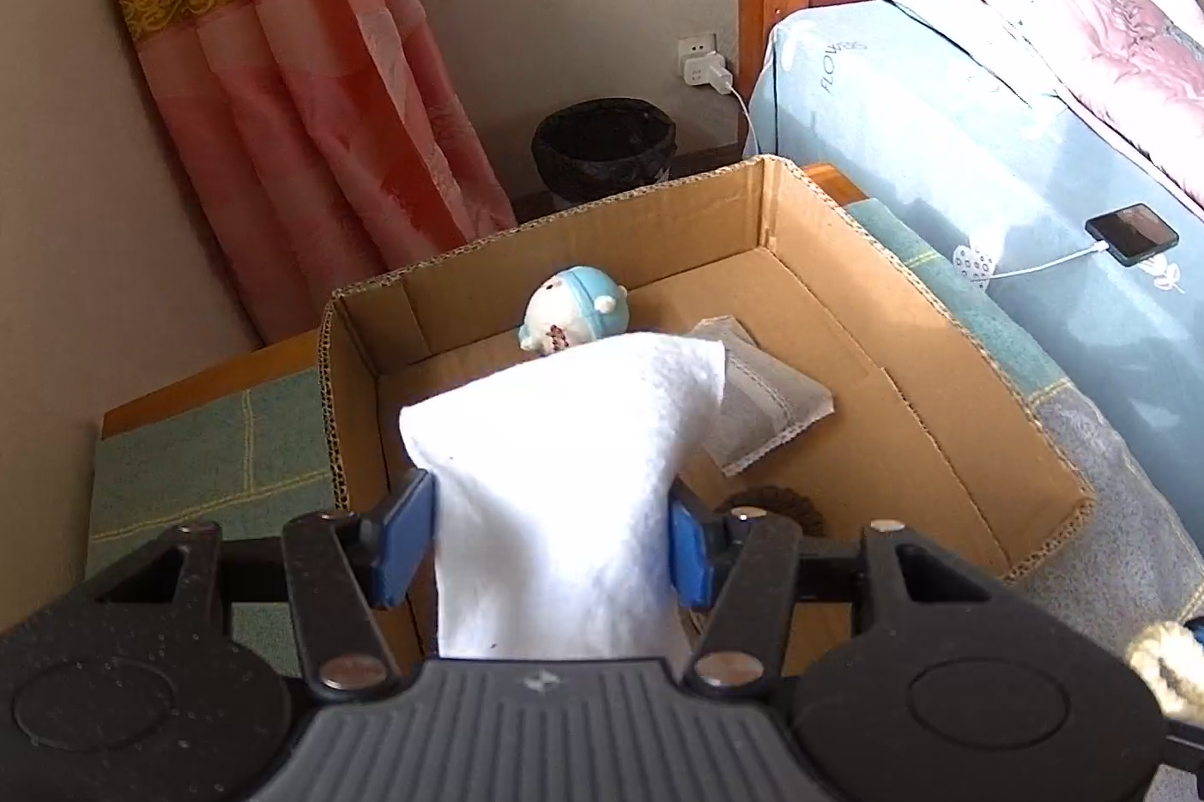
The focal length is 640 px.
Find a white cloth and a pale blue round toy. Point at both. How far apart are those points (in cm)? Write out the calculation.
White cloth: at (555, 459), depth: about 13.1 cm
Pale blue round toy: at (579, 308), depth: about 29.2 cm
Difference in the image plane: about 4.0 cm
Depth difference = 29.2 - 13.1 = 16.1 cm
Total distance = sqrt(difference in the image plane^2 + depth difference^2) = sqrt(4.0^2 + 16.1^2) = 16.6 cm
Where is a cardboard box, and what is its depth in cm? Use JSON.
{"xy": [927, 439], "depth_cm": 25.0}
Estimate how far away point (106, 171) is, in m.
0.461
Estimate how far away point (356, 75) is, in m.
0.654
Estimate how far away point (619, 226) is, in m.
0.324
